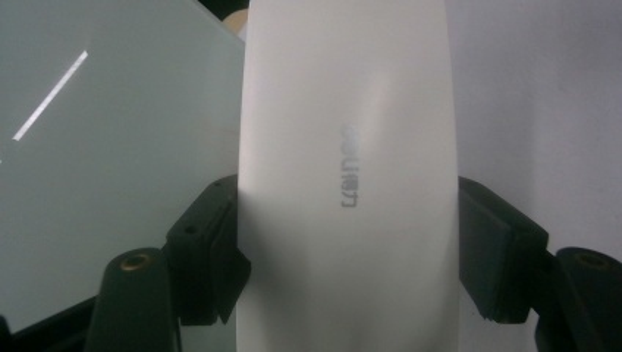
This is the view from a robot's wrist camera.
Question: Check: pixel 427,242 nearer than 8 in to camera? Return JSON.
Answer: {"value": true}

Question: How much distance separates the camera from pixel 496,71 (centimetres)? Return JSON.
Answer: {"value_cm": 22.5}

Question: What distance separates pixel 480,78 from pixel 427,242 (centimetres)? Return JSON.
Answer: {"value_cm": 19.2}

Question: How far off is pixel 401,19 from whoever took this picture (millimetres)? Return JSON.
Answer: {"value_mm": 88}

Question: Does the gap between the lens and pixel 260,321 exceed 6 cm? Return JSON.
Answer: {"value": true}

